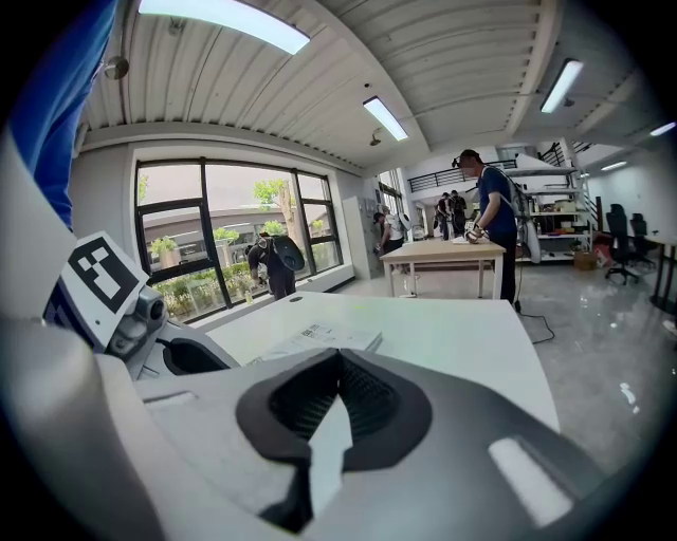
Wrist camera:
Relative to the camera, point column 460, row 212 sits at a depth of 366.6 centimetres.
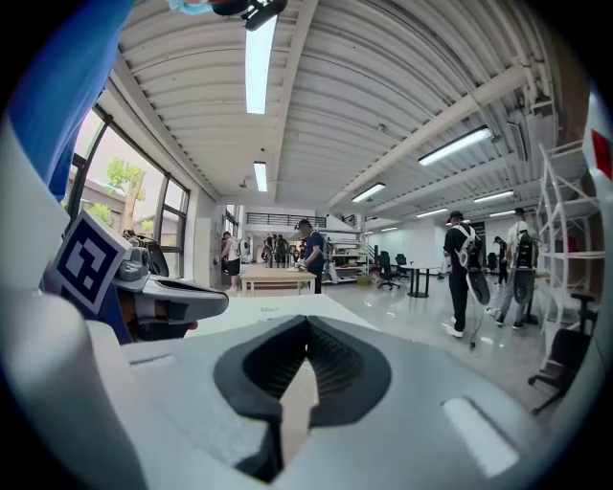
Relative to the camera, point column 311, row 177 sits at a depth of 335.6 centimetres.
